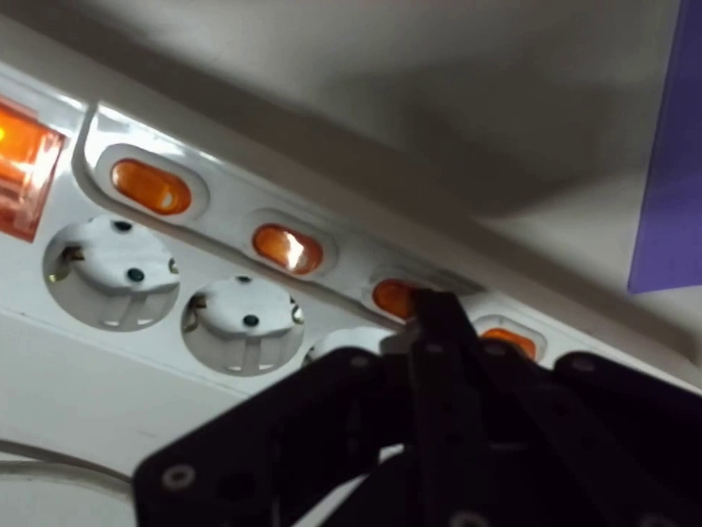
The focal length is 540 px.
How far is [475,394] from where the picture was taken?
0.103 m

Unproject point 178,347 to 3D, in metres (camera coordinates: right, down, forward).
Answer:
(-0.055, 0.027, 0.171)

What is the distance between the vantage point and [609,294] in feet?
0.753

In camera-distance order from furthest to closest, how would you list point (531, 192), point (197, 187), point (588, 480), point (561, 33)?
point (531, 192)
point (561, 33)
point (197, 187)
point (588, 480)

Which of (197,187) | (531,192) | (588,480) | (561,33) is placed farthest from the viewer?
(531,192)

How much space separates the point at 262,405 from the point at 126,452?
7.15 inches

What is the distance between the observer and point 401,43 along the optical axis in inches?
6.77

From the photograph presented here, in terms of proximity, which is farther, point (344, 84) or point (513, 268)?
point (513, 268)

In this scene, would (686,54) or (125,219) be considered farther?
(686,54)

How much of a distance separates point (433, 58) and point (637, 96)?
0.073 m

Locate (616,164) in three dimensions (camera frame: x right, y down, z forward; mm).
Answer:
(98, -36, 200)

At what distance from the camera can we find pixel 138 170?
5.59 inches

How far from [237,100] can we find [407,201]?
70 mm

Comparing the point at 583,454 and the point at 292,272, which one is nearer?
the point at 583,454

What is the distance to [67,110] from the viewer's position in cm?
13.4

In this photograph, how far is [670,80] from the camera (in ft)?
0.611

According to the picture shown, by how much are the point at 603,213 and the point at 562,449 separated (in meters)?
0.146

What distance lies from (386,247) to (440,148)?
0.053 metres

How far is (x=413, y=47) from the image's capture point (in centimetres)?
17.3

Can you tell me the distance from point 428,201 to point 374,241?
0.051 m

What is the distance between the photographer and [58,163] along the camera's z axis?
0.140 meters

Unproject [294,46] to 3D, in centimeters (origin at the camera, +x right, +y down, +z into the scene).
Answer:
(-1.8, -6.8, 16.9)

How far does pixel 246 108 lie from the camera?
177mm
